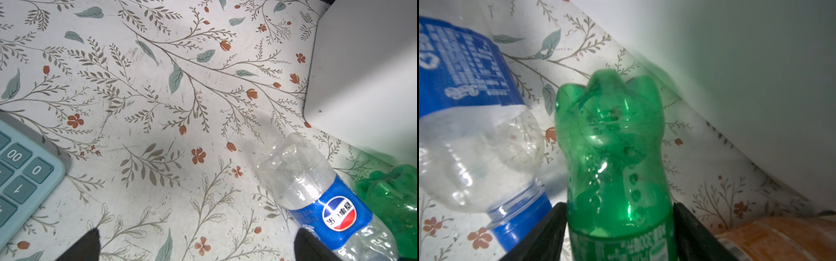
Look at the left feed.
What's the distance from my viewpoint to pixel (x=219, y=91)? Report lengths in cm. Close to 24.3cm.
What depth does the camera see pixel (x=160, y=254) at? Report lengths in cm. Looks like 17.1cm.
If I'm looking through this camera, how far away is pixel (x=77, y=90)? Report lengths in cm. 19.7cm from the camera.
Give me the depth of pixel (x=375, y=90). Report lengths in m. I'd estimate 0.182m.
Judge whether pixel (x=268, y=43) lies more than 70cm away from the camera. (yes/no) No
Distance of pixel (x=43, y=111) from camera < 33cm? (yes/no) Yes
